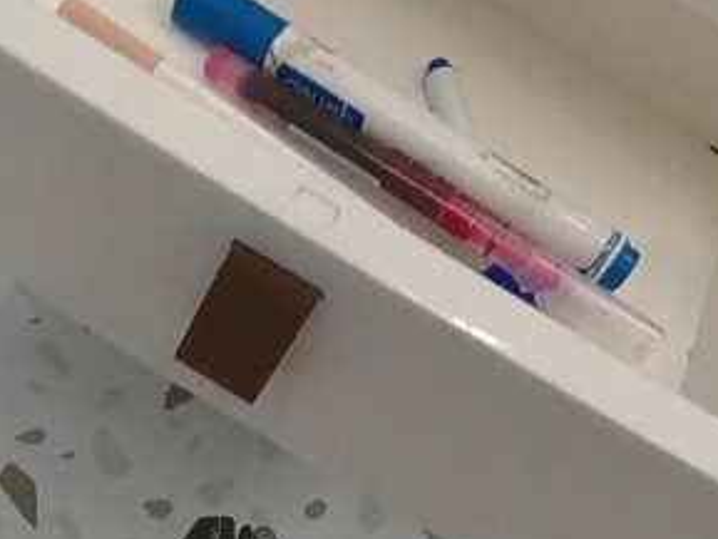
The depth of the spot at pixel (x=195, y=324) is 0.197 meters.
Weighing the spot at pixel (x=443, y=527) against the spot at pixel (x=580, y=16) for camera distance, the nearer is the spot at pixel (x=443, y=527).
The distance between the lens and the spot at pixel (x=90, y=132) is 0.181 meters.
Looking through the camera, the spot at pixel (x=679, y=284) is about 0.296 meters away.
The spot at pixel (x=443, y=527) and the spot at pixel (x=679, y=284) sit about 0.112 meters from each other.
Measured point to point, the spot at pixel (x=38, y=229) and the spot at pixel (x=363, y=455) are 0.090 meters apart.
